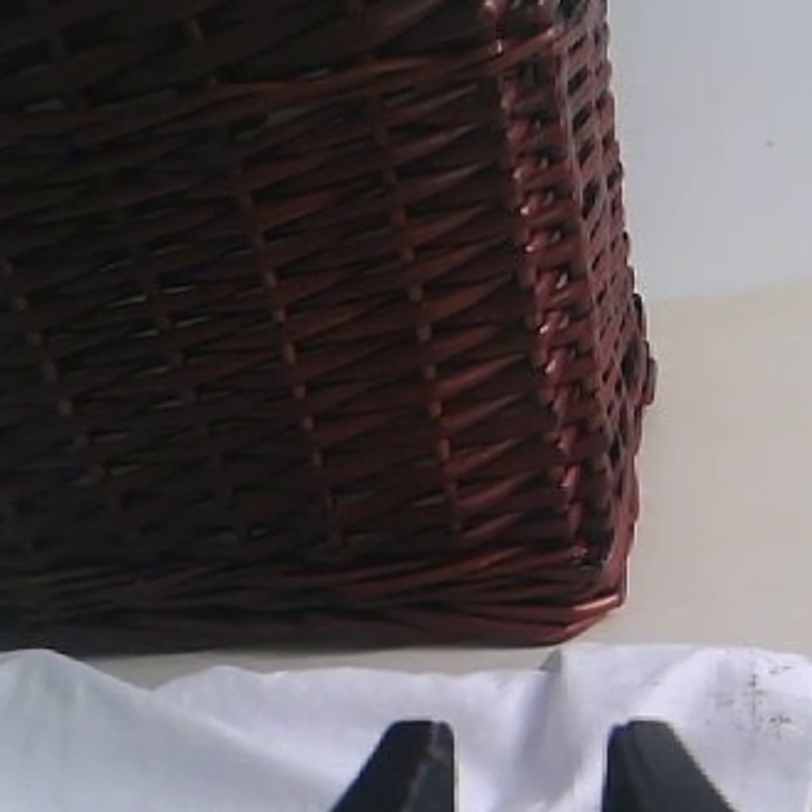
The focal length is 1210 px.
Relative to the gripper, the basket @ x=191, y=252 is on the left.
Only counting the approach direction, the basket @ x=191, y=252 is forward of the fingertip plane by 0.27m.
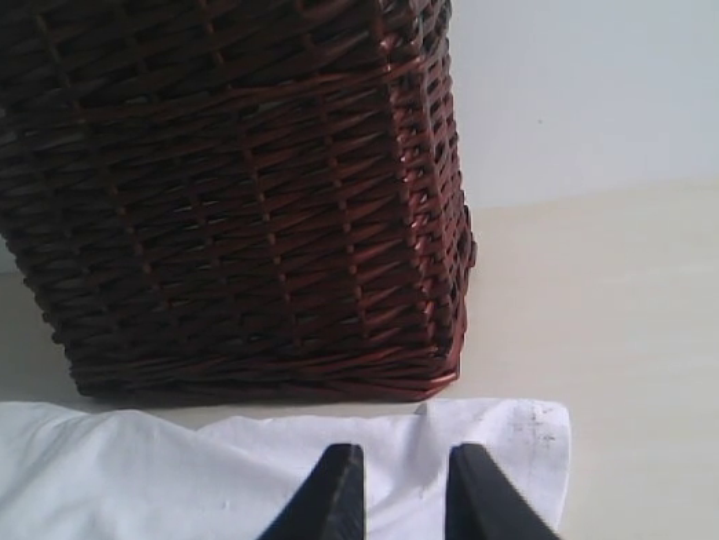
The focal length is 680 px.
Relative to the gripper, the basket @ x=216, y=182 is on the left.
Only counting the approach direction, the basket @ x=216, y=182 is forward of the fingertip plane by 0.27m.
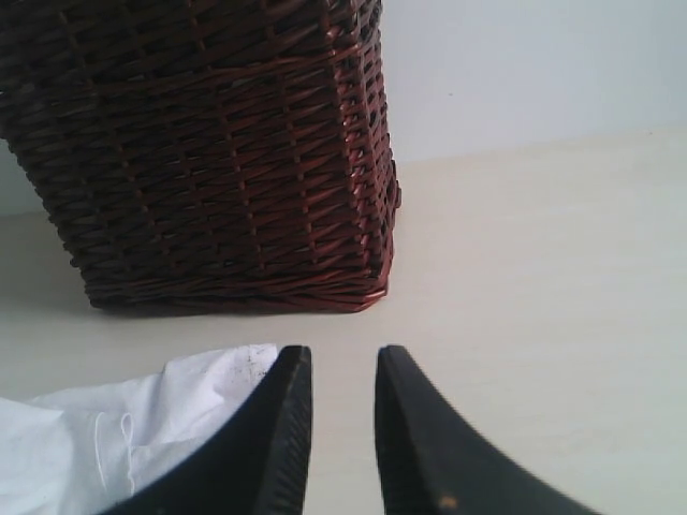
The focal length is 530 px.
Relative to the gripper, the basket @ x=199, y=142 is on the left.
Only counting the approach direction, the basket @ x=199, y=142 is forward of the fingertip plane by 0.26m.
